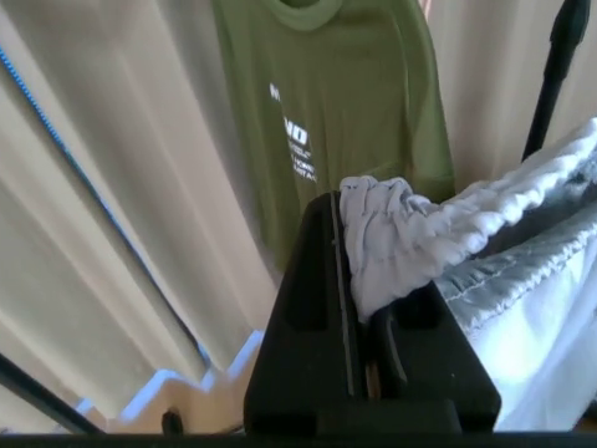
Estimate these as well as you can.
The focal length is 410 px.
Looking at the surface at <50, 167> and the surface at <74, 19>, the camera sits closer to the surface at <74, 19>.
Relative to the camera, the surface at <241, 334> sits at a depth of 1.069 m.
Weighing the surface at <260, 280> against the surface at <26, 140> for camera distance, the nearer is the surface at <26, 140>.
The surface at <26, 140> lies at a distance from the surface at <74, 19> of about 0.180 m.
